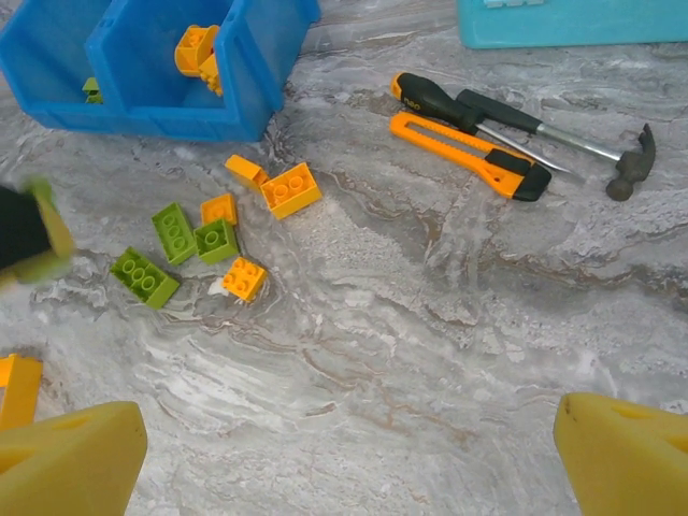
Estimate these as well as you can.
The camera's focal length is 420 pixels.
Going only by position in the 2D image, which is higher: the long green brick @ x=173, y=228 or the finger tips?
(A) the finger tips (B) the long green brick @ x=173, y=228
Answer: (B)
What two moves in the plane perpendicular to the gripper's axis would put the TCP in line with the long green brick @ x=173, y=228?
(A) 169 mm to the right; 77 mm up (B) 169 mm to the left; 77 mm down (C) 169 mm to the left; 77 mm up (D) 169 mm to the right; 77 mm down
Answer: (B)
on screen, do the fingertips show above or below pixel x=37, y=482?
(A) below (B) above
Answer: (B)
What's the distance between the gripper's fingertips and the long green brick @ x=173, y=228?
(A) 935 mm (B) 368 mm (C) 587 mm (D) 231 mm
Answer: (B)
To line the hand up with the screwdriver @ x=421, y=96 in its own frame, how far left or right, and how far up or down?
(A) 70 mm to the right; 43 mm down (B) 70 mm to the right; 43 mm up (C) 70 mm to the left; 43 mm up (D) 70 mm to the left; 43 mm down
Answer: (B)
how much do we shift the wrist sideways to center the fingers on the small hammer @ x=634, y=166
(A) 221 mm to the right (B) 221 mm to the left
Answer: (A)
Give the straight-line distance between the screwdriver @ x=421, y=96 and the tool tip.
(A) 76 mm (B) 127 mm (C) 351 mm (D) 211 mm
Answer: (C)
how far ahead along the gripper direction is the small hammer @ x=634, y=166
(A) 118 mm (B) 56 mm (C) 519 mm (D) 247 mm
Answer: (D)
